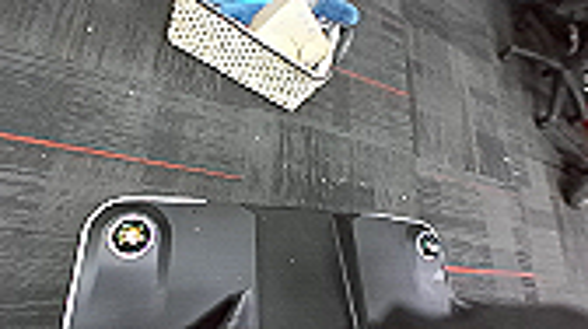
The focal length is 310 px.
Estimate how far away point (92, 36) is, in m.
0.710
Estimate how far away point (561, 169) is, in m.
1.643
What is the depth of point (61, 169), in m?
0.616
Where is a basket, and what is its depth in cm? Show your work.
Location: (208, 33)
Edges: (174, 24), (318, 87)
Size in pixels = √((318 − 174)² + (87 − 24)²) = 157 px
Real size ≈ 37.5 cm
Depth = focal length × real size / size in pixels = 310 × 37.5 / 157 = 74.0 cm
